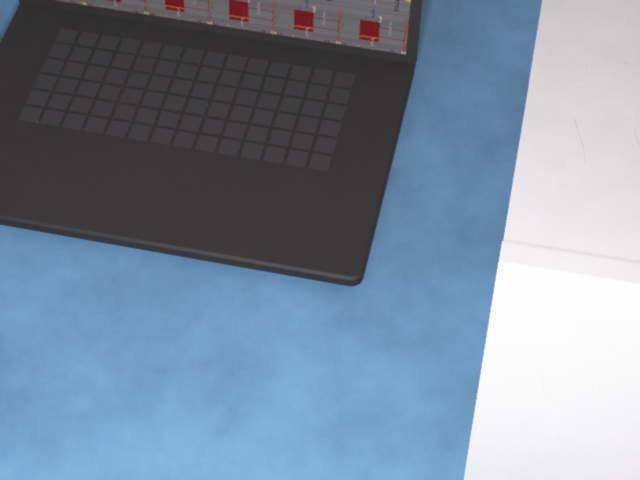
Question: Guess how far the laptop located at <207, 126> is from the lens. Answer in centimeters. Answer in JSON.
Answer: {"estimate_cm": 120.5}

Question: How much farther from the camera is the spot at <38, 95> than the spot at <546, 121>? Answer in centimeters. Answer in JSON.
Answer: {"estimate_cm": 43.2}

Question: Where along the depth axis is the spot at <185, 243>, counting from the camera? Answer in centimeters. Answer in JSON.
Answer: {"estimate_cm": 113.1}

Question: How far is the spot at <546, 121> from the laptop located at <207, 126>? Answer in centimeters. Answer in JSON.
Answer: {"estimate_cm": 46.5}

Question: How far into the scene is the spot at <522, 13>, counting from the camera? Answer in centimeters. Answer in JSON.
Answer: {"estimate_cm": 130.7}

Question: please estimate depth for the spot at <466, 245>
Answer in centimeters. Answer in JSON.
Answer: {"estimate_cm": 114.5}

